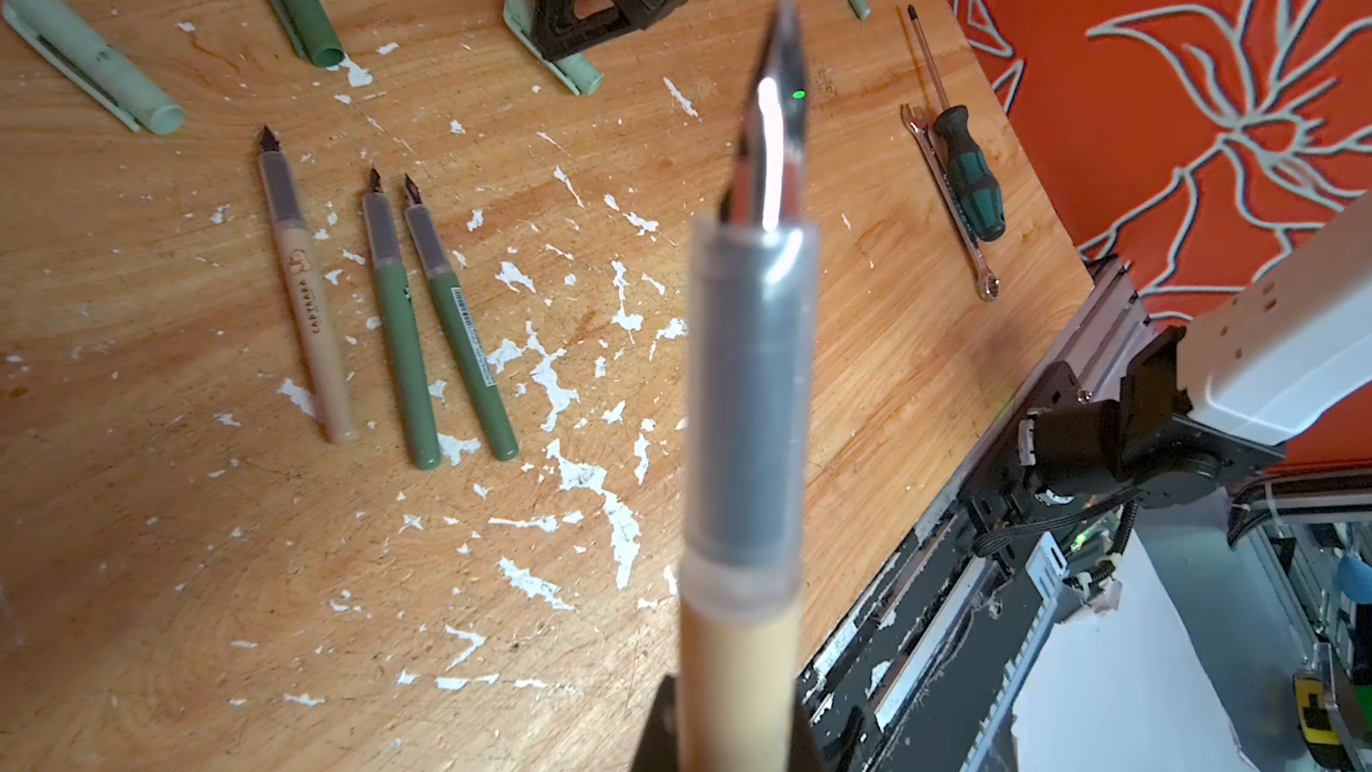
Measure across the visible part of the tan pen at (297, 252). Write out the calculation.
True span: about 12.3 cm
Opposite edges: (267, 126), (342, 441)
Apparent span = sqrt((342 - 267)^2 + (441 - 126)^2) = 324 px
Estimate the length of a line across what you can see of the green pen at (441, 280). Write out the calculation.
True span: about 12.4 cm
Opposite edges: (404, 181), (508, 460)
Apparent span = sqrt((508 - 404)^2 + (460 - 181)^2) = 298 px
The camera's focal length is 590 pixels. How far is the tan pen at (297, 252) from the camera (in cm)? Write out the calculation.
Distance = focal length * true span / apparent span = 590 * 12.3 / 324 = 22.4 cm
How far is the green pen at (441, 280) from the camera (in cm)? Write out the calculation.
Distance = focal length * true span / apparent span = 590 * 12.4 / 298 = 24.6 cm
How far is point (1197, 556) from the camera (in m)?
0.581
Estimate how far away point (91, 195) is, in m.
0.207
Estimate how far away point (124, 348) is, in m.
0.202
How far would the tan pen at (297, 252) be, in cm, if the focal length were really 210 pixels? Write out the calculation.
Distance = focal length * true span / apparent span = 210 * 12.3 / 324 = 8.0 cm
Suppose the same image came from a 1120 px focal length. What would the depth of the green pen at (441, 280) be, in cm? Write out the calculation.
Distance = focal length * true span / apparent span = 1120 * 12.4 / 298 = 46.6 cm
